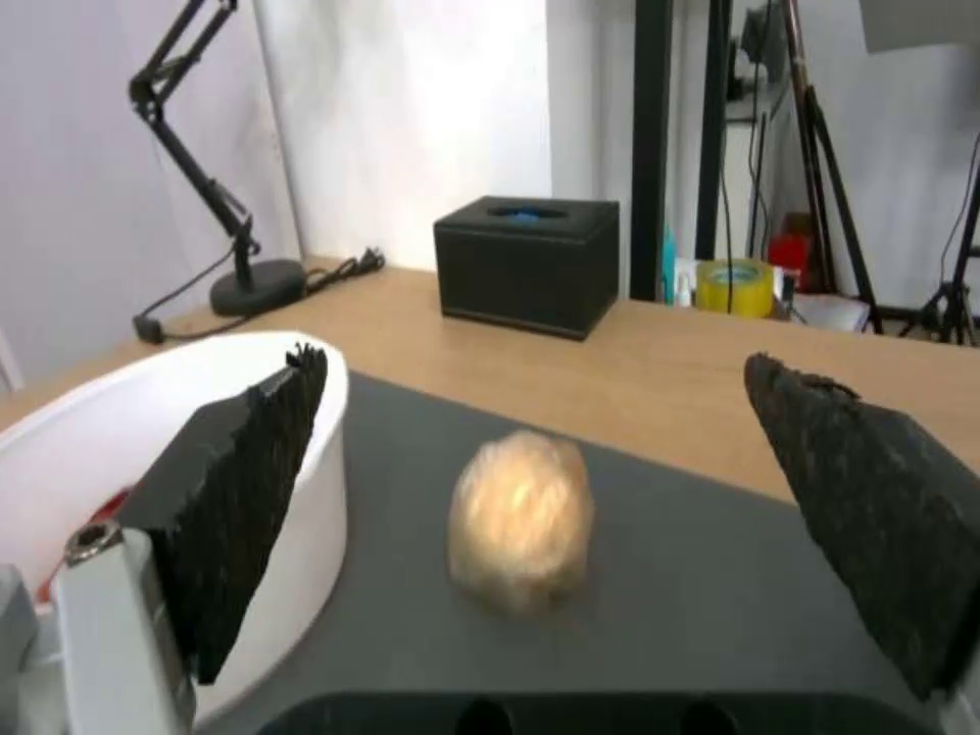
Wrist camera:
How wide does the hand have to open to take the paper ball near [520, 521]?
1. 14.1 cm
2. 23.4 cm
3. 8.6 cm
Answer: 3
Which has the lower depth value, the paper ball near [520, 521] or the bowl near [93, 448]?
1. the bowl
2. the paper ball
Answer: 2
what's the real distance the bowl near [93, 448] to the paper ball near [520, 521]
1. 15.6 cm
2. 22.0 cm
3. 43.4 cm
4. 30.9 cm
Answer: 4
